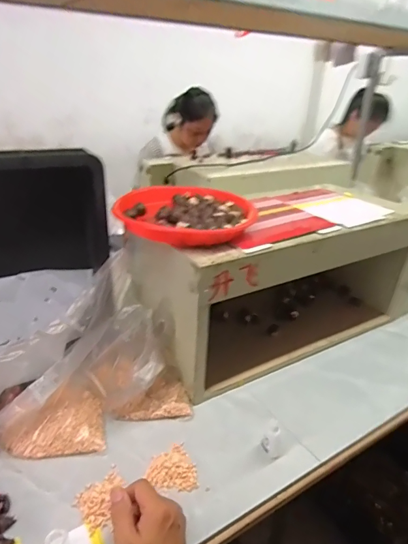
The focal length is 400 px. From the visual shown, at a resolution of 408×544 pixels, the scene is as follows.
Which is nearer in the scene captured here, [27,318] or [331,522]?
[27,318]

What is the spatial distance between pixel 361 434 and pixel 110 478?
0.412 m

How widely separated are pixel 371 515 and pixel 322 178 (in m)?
1.079

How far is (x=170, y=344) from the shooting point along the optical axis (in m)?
0.731

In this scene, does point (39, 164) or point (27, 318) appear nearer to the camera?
point (39, 164)

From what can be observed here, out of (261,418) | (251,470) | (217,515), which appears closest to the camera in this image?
(217,515)

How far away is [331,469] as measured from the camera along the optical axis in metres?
0.619

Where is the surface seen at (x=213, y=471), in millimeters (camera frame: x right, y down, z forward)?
(14, 303, 598)

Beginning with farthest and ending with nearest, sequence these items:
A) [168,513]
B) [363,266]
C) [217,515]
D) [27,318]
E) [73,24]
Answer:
1. [73,24]
2. [363,266]
3. [27,318]
4. [217,515]
5. [168,513]

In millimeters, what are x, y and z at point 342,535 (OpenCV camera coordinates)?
(423, 808, 1209)

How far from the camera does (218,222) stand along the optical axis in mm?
681

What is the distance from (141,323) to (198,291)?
0.138 metres

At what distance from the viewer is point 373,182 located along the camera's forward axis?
1.723m

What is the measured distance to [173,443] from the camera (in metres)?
0.633

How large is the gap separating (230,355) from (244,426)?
0.185 m

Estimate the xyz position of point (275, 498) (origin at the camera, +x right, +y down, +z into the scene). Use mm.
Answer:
(103, 326, 569)

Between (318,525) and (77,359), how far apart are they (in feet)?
3.326

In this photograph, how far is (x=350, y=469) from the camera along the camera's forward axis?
4.358ft

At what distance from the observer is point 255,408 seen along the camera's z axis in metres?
0.706

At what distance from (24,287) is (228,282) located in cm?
42.7

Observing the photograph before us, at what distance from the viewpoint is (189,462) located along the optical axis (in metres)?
0.603

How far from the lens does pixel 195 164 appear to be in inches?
48.23

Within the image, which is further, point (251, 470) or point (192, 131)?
point (192, 131)
